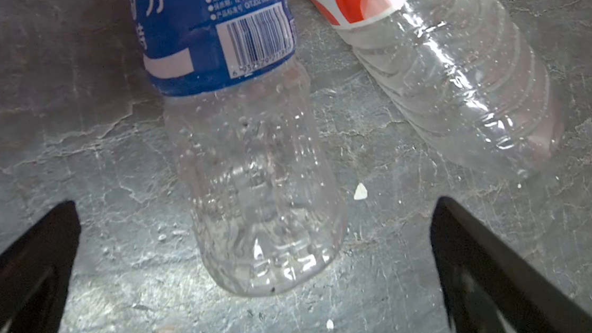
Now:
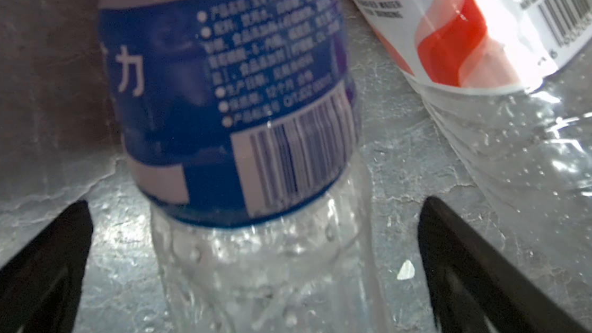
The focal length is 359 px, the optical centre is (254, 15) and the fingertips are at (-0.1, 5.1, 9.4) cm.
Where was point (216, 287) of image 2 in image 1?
[214, 132]
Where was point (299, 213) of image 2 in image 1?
[261, 80]
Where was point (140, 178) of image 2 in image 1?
[161, 68]
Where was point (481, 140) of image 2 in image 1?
[387, 60]
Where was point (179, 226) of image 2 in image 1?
[186, 100]
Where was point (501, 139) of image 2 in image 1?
[395, 53]
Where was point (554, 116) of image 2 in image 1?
[419, 26]
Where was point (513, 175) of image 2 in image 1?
[410, 81]
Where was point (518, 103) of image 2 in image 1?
[395, 20]
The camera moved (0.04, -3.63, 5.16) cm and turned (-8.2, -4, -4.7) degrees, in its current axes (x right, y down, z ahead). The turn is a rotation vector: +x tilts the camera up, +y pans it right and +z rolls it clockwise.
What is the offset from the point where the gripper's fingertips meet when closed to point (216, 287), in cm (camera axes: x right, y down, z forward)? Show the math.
Match in image 1: (214, 132)
Lens distortion: small
With the camera's turn undone = (214, 132) rotated by (8.2, 4, 4.7) degrees = (233, 74)
Shift in y = 74 − 287 = -213 px
Pixels from centre = 74 − 15 = 59 px
Depth = (focal length × move down − pixels from centre × move ahead) ÷ shift = (359 × (-3.63) − 59 × 5.16) ÷ (-213) = (-1303.17 − 304.44) ÷ (-213) = -1607.61 ÷ (-213) = 7.5 cm
Right of the camera ≈ -0.8 cm
Down from the camera ≈ 5.3 cm
From the fingertips = (right, down, depth) − fingertips = (-0.8, 5.3, 7.5) − (-0.1, 5.1, 9.4) = (-0.7, 0.2, -1.9) cm
Would closing now pinch that exact spot? yes
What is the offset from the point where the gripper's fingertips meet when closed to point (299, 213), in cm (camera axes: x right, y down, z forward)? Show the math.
Match in image 1: (261, 80)
Lens distortion: small
With the camera's turn undone = (261, 80) rotated by (8.2, 4, 4.7) degrees = (283, 29)
Shift in y = 29 − 213 = -184 px
Pixels from centre = 29 − 15 = 14 px
Depth = (focal length × move down − pixels from centre × move ahead) ÷ shift = (359 × (-3.63) − 14 × 5.16) ÷ (-184) = (-1303.17 − 72.24) ÷ (-184) = -1375.41 ÷ (-184) = 7.5 cm
Right of the camera ≈ 0.9 cm
Down from the camera ≈ 3.9 cm
From the fingertips = (right, down, depth) − fingertips = (0.9, 3.9, 7.5) − (-0.1, 5.1, 9.4) = (1.0, -1.2, -1.9) cm
Would closing now pinch that exact spot? no
